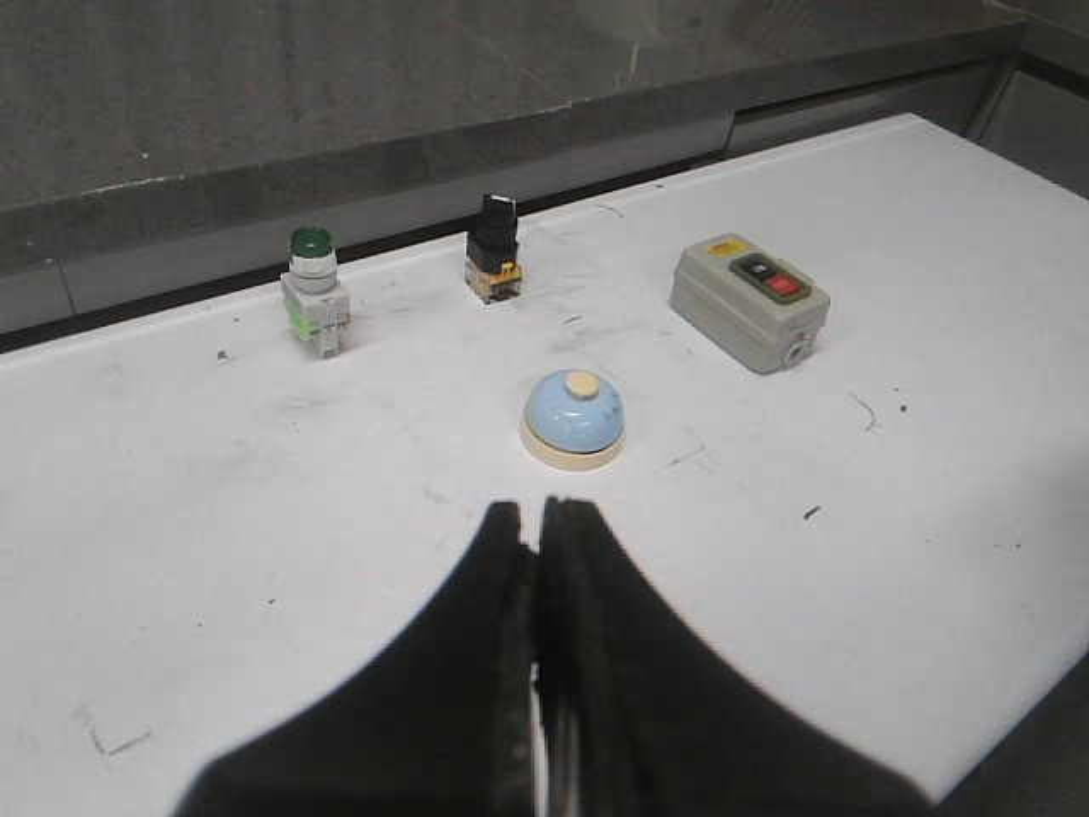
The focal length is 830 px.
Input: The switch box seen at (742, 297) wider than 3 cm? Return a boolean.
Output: True
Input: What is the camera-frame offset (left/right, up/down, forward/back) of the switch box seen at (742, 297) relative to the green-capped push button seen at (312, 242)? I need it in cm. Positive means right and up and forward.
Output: (26.7, -2.5, 7.1)
